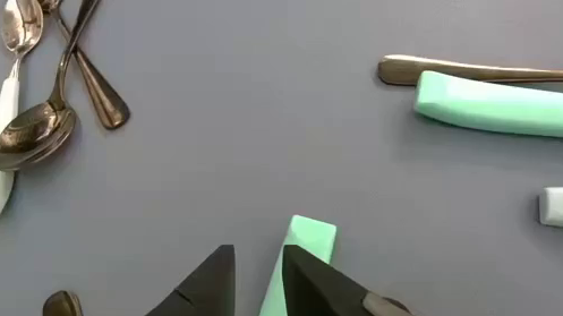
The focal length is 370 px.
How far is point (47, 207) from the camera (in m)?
0.191
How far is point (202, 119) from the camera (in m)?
0.192
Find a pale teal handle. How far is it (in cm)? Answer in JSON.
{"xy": [471, 103], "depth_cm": 15.4}
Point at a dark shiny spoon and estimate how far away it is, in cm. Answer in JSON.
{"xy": [37, 131], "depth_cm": 19.2}
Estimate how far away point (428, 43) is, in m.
0.181
